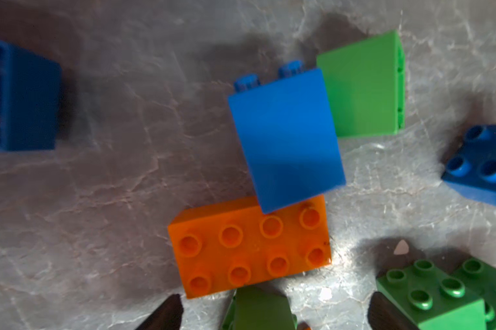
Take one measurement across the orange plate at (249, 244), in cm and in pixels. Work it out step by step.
Real size: about 6.3 cm
Edges: (175, 257), (327, 221)
Size in the image = sqrt((327 - 175)^2 + (257 - 221)^2) = 156 px
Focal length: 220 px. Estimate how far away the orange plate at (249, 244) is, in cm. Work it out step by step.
Depth = focal length * real size / size in the image = 220 * 6.3 / 156 = 8.9 cm
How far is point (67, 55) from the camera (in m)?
0.09
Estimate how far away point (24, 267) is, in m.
0.10
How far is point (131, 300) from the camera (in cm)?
10.8
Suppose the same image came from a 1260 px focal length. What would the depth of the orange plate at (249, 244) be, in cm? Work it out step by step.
Depth = focal length * real size / size in the image = 1260 * 6.3 / 156 = 50.9 cm
